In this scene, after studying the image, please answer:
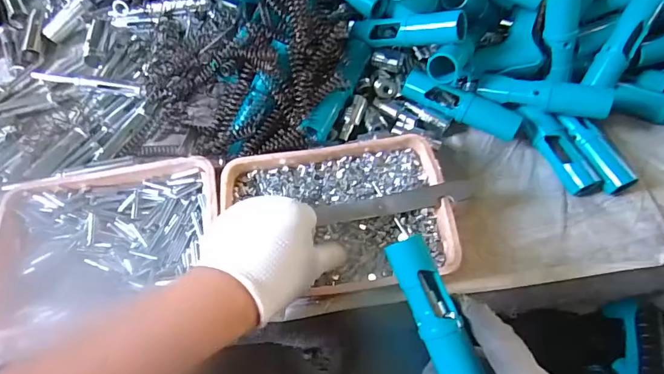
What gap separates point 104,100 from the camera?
47.3 centimetres

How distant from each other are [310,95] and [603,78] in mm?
305

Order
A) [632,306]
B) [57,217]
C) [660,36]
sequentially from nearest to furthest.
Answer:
[57,217] < [660,36] < [632,306]

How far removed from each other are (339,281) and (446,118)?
0.677 feet

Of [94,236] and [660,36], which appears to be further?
[660,36]

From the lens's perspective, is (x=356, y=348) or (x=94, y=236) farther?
(x=356, y=348)

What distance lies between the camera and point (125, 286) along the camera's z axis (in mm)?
376

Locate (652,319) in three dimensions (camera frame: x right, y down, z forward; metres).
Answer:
(0.371, 0.153, 0.496)

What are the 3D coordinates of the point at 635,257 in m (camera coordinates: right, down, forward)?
(0.277, 0.065, 0.391)

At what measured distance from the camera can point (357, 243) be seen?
0.38 meters

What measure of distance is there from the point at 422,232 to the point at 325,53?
7.77 inches

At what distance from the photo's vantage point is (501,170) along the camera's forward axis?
1.448ft

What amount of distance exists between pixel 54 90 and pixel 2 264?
21.8 centimetres

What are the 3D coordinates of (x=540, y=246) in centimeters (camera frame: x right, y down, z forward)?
(19.7, 5.6, 40.2)

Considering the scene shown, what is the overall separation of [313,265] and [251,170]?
0.13m

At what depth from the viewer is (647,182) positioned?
42.6 cm

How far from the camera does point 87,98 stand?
1.550 ft

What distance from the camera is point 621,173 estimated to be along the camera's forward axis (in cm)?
40.2

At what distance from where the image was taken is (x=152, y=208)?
40.6 cm

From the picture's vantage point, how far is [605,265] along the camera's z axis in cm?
39.3

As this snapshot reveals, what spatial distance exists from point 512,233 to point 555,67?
0.19 meters

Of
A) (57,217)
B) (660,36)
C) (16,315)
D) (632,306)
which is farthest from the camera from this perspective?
(632,306)

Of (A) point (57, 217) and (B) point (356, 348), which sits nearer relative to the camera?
(A) point (57, 217)
